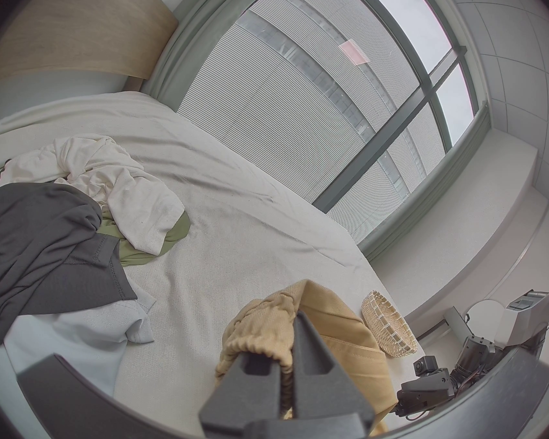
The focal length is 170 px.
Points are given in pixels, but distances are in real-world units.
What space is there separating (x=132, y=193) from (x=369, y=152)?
60.70 inches

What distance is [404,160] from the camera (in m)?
1.28

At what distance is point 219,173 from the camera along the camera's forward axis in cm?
59.7

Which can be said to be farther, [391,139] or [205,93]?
[391,139]

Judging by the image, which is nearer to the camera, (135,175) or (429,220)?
(135,175)

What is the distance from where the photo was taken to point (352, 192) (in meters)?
1.39

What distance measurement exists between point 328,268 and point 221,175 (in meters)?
0.53

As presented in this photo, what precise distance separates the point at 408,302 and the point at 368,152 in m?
1.57

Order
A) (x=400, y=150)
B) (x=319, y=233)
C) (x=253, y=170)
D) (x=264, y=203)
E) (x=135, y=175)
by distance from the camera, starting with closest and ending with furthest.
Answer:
(x=135, y=175), (x=264, y=203), (x=319, y=233), (x=253, y=170), (x=400, y=150)

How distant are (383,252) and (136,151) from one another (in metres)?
2.20

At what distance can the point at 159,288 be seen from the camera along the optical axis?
7.83 inches

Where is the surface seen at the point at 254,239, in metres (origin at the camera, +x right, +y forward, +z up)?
(-0.052, 0.440, -0.053)

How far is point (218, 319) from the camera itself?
221 mm

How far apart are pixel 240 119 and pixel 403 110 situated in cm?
138.4

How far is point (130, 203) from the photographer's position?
0.22m

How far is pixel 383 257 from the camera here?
1755mm

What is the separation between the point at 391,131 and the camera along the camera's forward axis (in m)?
1.12

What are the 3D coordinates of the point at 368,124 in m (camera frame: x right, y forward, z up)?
(0.780, 1.174, 0.809)

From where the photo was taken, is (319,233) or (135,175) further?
(319,233)

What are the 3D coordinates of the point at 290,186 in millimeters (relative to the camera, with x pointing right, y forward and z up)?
(135, 1380, 274)

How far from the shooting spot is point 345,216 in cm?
152.4

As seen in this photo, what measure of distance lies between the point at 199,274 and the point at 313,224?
75.4cm

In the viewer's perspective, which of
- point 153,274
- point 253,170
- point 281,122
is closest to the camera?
point 153,274
